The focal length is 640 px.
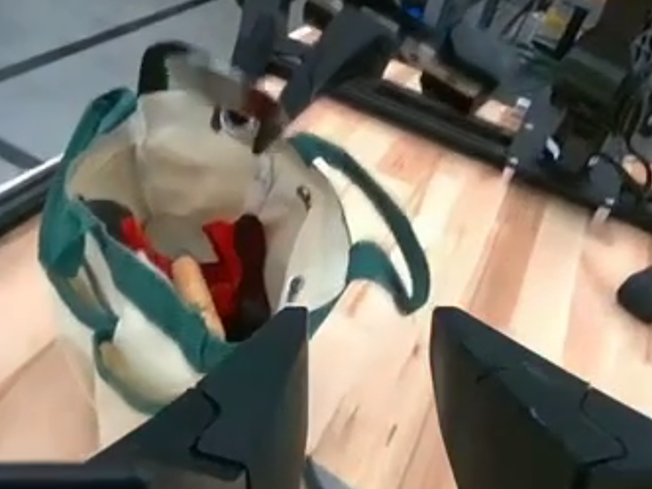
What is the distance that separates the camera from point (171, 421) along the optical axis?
67mm

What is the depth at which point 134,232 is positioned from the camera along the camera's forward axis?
359 mm

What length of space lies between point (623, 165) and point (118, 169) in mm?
633

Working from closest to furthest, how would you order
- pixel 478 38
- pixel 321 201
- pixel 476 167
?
1. pixel 478 38
2. pixel 321 201
3. pixel 476 167

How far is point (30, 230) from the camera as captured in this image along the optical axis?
518 millimetres

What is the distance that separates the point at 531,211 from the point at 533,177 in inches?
2.48

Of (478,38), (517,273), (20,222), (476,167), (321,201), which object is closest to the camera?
(478,38)

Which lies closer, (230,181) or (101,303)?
(101,303)

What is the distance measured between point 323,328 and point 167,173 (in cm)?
18.6

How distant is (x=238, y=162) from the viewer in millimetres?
434

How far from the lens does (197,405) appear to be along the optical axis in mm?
70

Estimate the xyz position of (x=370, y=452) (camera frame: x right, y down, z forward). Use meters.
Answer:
(0.031, 0.145, 0.448)

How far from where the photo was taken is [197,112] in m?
0.42

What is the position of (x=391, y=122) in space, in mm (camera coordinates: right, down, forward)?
(89, -167, 872)

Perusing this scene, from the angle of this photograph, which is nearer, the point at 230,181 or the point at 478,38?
the point at 478,38

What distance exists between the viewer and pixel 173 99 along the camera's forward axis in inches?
16.25

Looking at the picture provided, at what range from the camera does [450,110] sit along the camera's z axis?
922mm

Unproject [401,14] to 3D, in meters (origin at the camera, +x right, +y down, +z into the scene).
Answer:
(0.035, -0.106, 0.293)

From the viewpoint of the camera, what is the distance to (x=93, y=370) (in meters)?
0.30

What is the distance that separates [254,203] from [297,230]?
0.05m

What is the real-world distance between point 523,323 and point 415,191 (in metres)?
0.21

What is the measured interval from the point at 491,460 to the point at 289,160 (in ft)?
1.10
